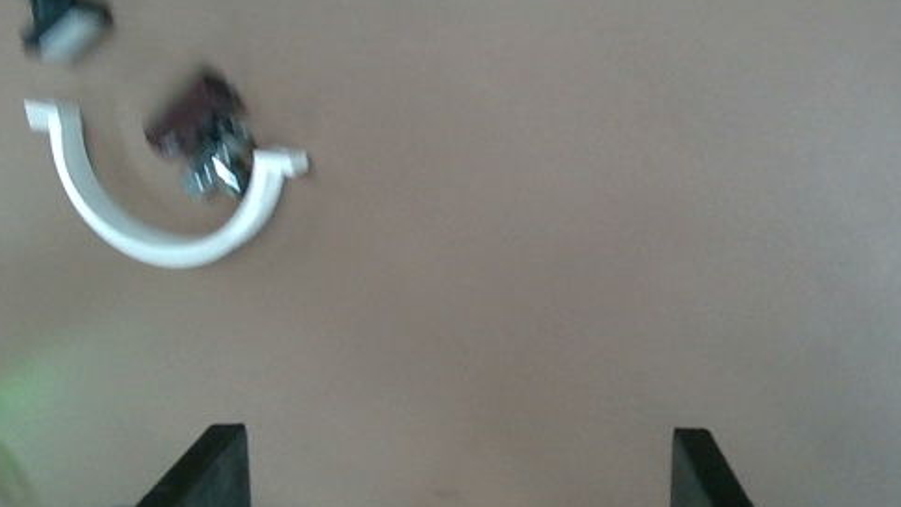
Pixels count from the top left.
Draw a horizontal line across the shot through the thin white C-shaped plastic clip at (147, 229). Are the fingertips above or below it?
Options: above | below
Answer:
below
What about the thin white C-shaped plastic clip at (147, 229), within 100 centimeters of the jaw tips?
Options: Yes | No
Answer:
Yes
